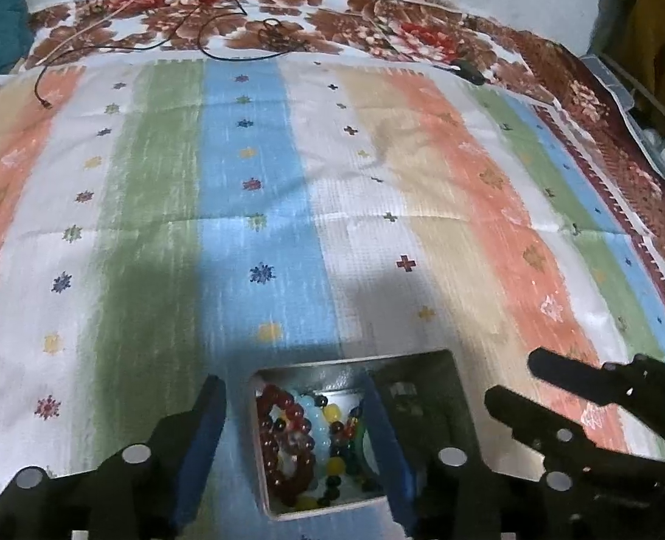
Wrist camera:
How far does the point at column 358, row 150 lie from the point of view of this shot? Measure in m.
0.457m
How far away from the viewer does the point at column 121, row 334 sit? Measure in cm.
25.9cm
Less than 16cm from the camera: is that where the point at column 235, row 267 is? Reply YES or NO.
NO
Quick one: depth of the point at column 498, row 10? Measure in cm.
83.9cm
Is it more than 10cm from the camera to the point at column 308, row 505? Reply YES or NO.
YES
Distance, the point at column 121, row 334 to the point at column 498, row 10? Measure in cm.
122.0cm
